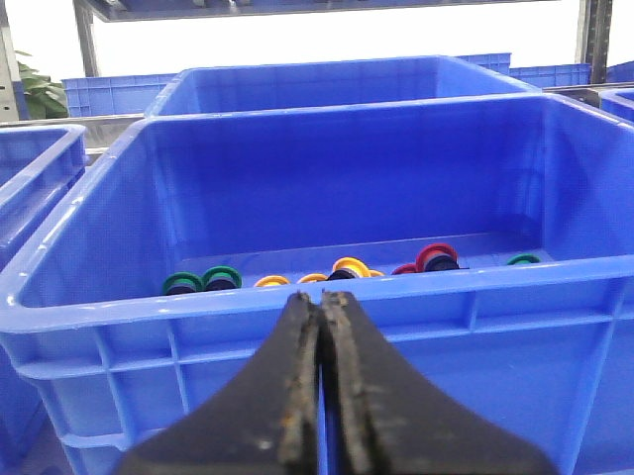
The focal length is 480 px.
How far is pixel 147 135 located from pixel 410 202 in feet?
0.93

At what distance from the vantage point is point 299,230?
0.54 metres

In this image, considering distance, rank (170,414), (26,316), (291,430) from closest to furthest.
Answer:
(291,430) < (26,316) < (170,414)

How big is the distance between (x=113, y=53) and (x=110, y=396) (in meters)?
2.14

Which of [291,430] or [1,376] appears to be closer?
[291,430]

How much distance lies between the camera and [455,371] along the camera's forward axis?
240 mm

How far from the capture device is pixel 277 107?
0.81 meters

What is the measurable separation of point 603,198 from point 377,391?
0.43 m

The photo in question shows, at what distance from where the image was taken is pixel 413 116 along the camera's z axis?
498mm

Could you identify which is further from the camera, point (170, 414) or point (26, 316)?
point (170, 414)

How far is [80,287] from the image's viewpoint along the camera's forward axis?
285 mm

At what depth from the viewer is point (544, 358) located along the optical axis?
0.794 ft

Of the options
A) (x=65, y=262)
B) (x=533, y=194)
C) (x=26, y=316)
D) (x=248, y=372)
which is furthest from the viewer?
(x=533, y=194)

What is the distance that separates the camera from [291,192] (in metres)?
0.52

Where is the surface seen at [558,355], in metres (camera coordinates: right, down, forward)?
(0.118, 0.069, 0.241)

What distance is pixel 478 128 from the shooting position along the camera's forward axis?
0.51m

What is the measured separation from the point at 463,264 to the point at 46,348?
407mm

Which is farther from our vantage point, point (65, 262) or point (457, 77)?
point (457, 77)

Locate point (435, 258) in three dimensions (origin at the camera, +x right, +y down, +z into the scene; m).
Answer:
(0.103, 0.038, 0.426)

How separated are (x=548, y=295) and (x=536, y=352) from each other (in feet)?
0.12

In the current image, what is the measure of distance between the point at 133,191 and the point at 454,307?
291 millimetres

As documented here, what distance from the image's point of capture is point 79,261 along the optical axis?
28.8 centimetres

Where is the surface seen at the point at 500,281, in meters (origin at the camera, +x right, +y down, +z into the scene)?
(0.079, 0.029, 0.211)
